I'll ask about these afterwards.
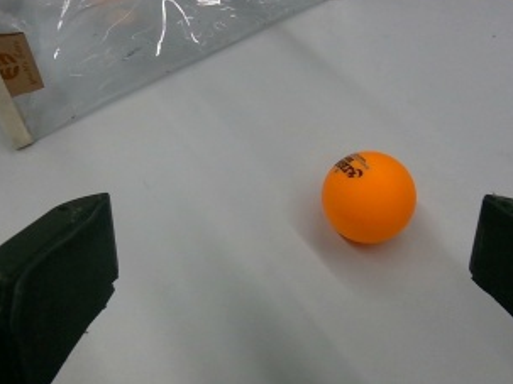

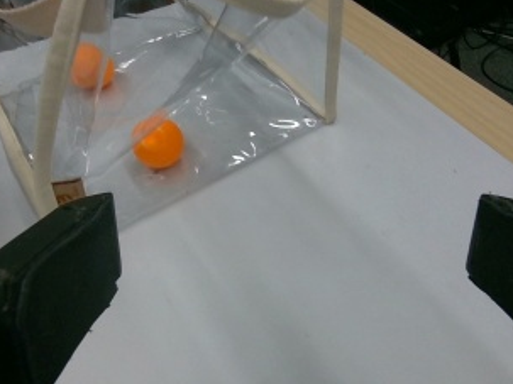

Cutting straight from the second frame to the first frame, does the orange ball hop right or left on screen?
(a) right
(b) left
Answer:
a
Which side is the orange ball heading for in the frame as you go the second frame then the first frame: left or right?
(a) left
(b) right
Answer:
b
